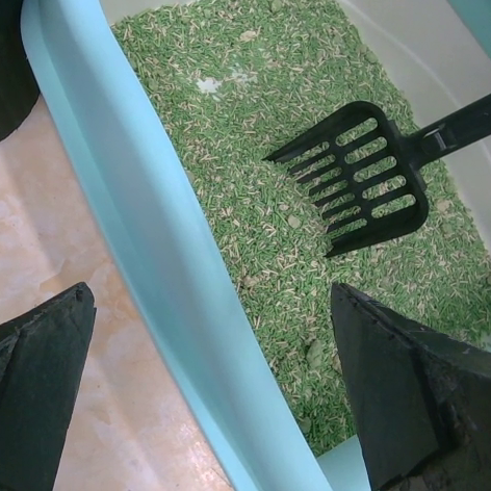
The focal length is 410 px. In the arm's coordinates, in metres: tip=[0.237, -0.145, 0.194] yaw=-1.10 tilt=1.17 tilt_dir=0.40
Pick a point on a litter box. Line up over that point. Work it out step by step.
Litter box: pixel (435, 44)
Where the gripper would land: (201, 308)
Offset right in the image ≈ 0.214 m
Offset up in the image ≈ 0.244 m
Image right, in the arm's axes = (cos(yaw), sin(yaw)) = (cos(-1.10), sin(-1.10)) = (0.454, -0.891)
Image up, in the arm's axes = (-sin(yaw), cos(yaw)) = (0.891, 0.454)
Move = offset right × image right + offset up × image up = 0.214 × (0.454, -0.891) + 0.244 × (0.891, 0.454) = (0.315, -0.080) m
New position = tip + move = (0.237, -0.145) + (0.315, -0.080) = (0.552, -0.225) m
Distance to move = √(0.315² + (-0.080)²) = 0.325 m
Lined up already (within 0.02 m)? 0.325 ≥ 0.02, so no
